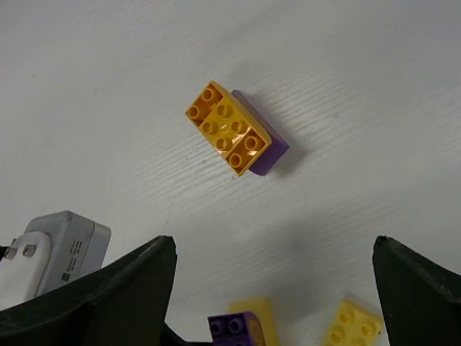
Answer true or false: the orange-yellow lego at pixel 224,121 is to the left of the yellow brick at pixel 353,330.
true
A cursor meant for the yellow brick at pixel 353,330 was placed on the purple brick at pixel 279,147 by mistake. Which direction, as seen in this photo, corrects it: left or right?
right
